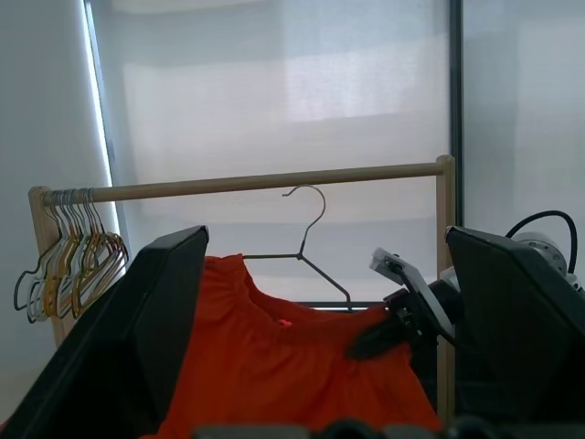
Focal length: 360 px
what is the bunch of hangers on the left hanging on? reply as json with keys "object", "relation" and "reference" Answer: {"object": "bunch of hangers", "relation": "on", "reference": "wooden rail"}
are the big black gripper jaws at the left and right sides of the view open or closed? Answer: open, spread wide apart
Please report the distance between the lens and the wooden rail at 256,181. Round it. Answer: 67 cm
What's the depth of the surface at 315,355 in this frame? Round it. Answer: 35 cm
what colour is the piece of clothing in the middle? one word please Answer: red
